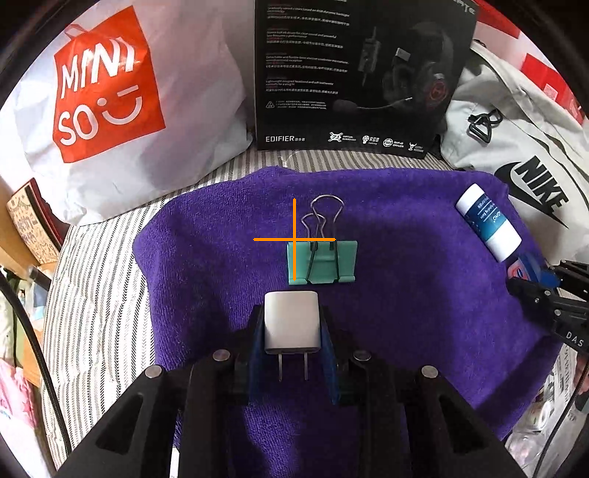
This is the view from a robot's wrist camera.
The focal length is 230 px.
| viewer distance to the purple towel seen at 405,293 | 13.5 cm |
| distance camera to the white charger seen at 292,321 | 10.1 cm |
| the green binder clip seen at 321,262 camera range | 12.9 cm |
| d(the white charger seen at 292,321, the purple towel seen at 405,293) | 8.3 cm |
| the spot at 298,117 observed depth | 18.2 cm |
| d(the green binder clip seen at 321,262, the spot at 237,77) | 16.0 cm |
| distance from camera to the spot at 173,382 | 6.6 cm |
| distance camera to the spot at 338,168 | 20.6 cm |
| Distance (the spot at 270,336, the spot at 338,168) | 17.2 cm |
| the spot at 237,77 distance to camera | 13.7 cm |
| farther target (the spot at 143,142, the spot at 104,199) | The spot at 104,199 |
